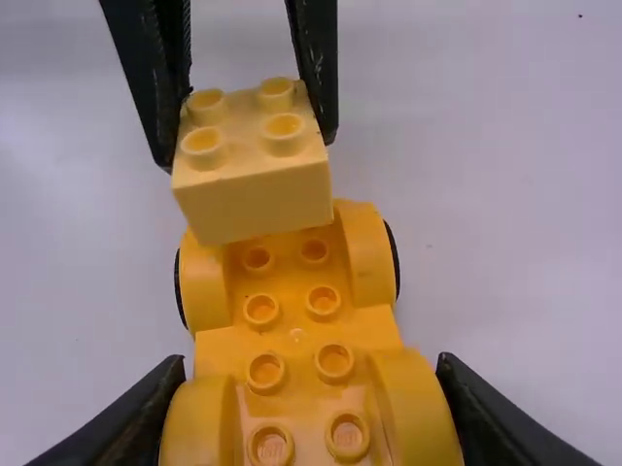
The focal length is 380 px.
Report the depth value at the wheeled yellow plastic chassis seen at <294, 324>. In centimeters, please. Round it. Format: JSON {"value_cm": 9}
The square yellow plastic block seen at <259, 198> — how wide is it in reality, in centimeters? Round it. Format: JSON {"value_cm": 3}
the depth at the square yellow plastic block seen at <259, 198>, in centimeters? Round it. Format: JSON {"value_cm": 8}
